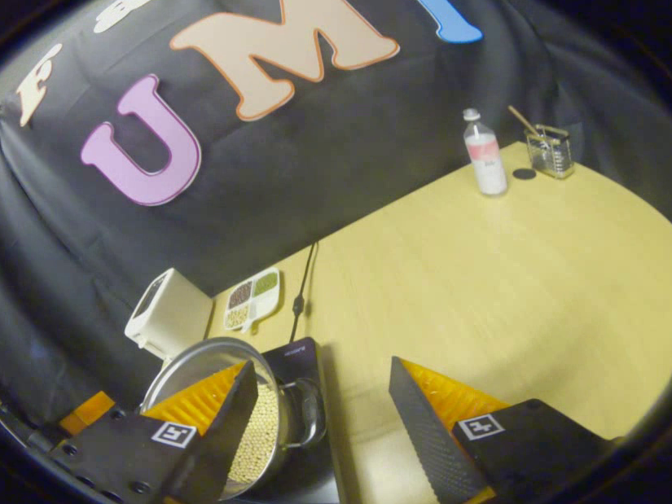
Prompt: Of the spot at (467, 358) and the spot at (227, 444), which sits deeper in the scene?
Response: The spot at (467, 358)

Prompt: Looking at this photo, what's the depth of the spot at (404, 230)? A rough figure will do.
Response: 51 cm

Prompt: From the spot at (227, 444), how far is the spot at (356, 274)? A rough figure will do.
Response: 41 cm

Prompt: Let me know the depth of the spot at (356, 274). A rough figure will do.
Response: 48 cm

Prompt: How far away from the viewer does the spot at (453, 215) sit? A rough figure will do.
Response: 47 cm

Prompt: Along the viewing direction, how far away is the spot at (158, 222)? A rough figure will do.
Response: 52 cm

Prompt: Determine the distance from the spot at (158, 222) to the spot at (453, 215). A rough figure will do.
Response: 65 cm

